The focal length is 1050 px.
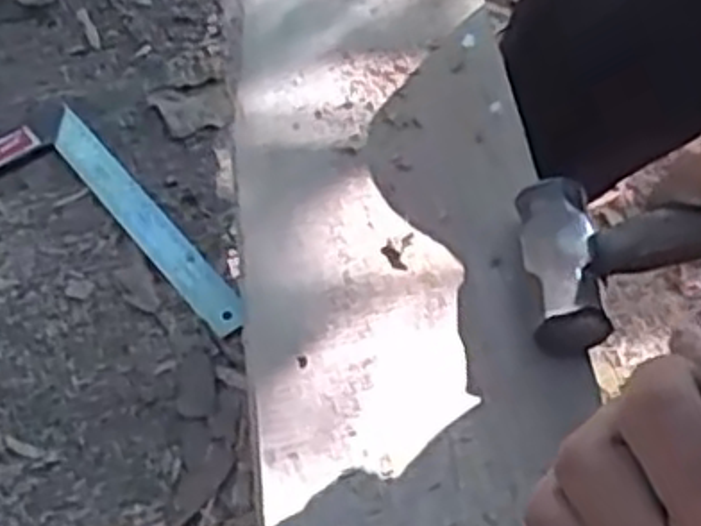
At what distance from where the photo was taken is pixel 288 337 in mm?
530

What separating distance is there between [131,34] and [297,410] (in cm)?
66.8

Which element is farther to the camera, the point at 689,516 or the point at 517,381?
the point at 517,381

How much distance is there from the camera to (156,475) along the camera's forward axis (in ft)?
2.608

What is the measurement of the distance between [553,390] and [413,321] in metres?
0.078

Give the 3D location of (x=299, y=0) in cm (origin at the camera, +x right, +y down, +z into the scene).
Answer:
(-3.3, -16.9, 67.6)

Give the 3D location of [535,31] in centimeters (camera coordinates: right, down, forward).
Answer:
(12.6, -15.8, 71.7)

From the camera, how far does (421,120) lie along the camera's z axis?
62.0 centimetres

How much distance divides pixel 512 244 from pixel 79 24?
0.654 meters

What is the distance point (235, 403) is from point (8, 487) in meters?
0.181

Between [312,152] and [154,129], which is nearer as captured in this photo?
[312,152]

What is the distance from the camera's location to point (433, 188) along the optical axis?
1.946 ft

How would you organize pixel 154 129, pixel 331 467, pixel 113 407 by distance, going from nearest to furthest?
pixel 331 467, pixel 113 407, pixel 154 129

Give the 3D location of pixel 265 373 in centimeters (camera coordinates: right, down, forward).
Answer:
(-4.2, 5.4, 51.6)

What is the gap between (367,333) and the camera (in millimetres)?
534

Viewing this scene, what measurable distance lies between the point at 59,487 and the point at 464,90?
1.394ft

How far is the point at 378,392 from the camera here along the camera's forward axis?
0.517 meters

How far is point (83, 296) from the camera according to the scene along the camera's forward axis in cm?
87.3

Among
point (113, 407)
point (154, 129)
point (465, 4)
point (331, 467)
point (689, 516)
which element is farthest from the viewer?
point (154, 129)

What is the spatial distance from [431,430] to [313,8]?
0.304 metres

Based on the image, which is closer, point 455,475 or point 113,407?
point 455,475

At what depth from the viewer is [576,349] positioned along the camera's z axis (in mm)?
524

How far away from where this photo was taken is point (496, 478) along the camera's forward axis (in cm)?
49.5
